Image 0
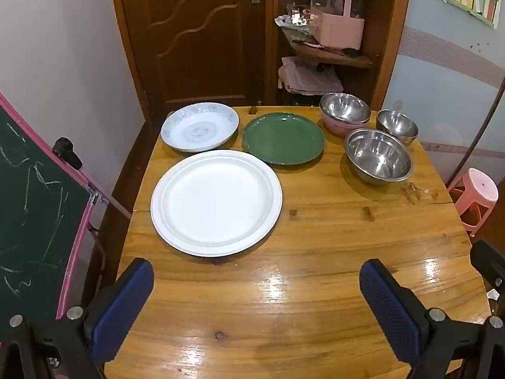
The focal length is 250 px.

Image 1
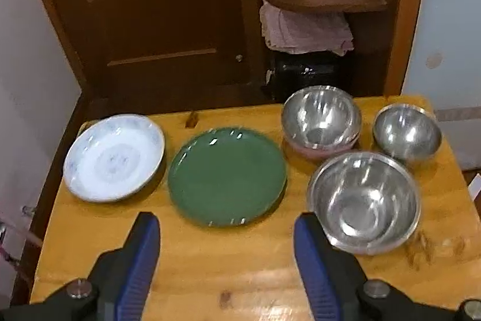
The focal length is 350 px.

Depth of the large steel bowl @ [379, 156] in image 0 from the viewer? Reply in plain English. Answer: Somewhere near 480 mm.
